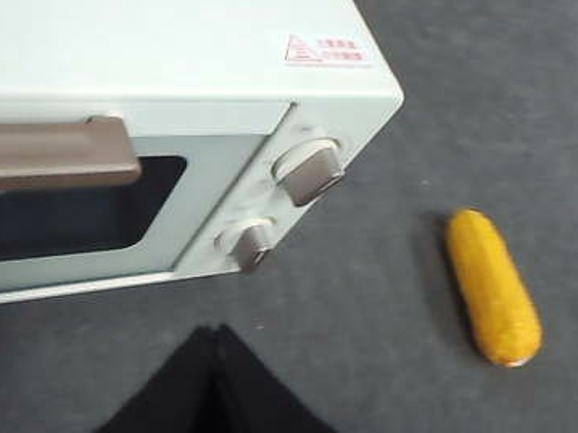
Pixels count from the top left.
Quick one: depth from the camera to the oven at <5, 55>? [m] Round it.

0.27

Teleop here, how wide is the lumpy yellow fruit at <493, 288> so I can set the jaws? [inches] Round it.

2

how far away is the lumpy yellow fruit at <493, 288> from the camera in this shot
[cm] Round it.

55

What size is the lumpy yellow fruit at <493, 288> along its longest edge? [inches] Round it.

5

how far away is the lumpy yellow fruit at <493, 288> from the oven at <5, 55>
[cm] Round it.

42

